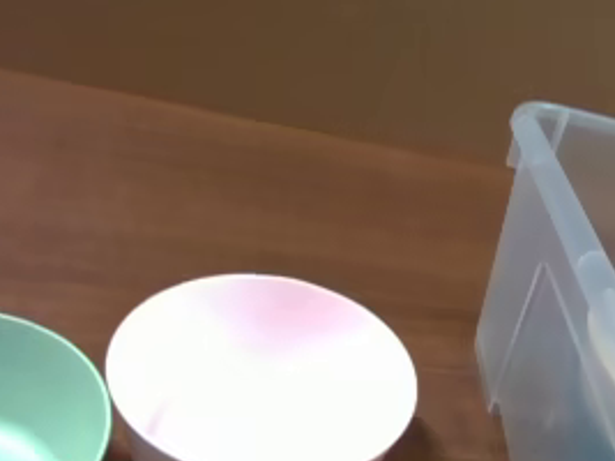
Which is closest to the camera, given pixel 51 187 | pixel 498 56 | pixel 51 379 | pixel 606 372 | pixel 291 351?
pixel 606 372

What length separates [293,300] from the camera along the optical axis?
0.35 metres

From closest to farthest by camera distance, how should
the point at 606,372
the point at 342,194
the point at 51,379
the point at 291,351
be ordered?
the point at 606,372 < the point at 51,379 < the point at 291,351 < the point at 342,194

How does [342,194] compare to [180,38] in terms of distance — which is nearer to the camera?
[342,194]

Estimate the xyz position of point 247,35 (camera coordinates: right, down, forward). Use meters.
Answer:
(-0.041, -0.146, 0.587)

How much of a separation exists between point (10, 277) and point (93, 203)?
3.24 inches

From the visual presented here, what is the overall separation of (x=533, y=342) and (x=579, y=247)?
0.08 metres

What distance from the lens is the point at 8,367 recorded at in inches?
12.26

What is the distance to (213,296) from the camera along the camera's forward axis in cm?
34.5

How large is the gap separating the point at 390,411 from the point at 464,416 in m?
0.07

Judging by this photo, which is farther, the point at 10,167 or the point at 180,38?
the point at 180,38

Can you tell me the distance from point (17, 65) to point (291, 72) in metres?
0.20

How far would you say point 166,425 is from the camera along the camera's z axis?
1.081 feet

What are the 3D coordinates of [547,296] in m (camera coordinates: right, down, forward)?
(0.101, 0.028, 0.304)

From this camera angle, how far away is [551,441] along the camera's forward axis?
0.953 feet

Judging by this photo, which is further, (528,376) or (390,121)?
(390,121)

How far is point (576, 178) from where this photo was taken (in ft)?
1.25

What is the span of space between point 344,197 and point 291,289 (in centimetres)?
19.4

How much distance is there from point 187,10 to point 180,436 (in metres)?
0.35

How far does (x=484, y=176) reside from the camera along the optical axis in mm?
611

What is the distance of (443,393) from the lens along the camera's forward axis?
1.236 feet

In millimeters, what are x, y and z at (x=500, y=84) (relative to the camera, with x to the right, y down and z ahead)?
(157, -119, 592)

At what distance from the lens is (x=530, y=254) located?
0.33 meters
